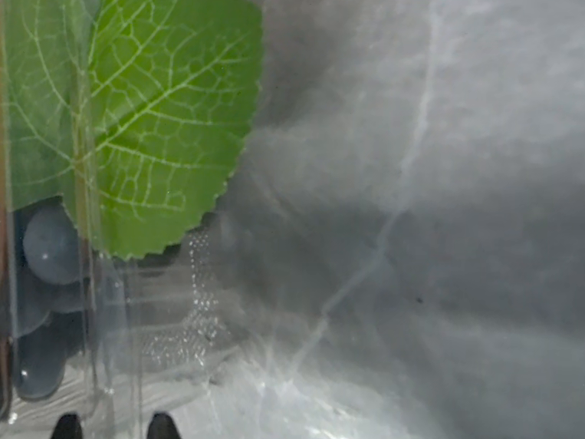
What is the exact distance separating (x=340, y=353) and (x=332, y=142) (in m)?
0.047

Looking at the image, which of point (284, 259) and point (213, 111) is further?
point (284, 259)

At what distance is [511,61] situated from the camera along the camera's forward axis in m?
0.119

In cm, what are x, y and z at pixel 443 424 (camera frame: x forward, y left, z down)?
(12.5, -2.7, 3.7)

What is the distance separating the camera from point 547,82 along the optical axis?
0.383 ft

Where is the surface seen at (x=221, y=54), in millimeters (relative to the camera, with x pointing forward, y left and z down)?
(114, 15, -34)

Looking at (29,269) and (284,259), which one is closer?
(29,269)

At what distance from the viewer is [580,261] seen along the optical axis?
115mm

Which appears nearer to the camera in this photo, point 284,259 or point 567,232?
point 567,232

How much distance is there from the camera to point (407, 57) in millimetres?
129

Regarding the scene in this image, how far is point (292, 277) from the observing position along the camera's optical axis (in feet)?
0.469

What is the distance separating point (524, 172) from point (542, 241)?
1.2 cm

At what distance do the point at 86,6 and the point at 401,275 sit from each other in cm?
9.0

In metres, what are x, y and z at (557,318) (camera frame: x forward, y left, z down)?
(0.116, -0.044, 0.015)

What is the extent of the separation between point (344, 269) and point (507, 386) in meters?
0.035

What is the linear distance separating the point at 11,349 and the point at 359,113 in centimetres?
9.7

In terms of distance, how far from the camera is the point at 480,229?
0.122 meters

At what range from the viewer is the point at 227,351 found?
0.153 m

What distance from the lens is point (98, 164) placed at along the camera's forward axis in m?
0.107

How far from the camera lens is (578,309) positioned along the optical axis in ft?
0.377
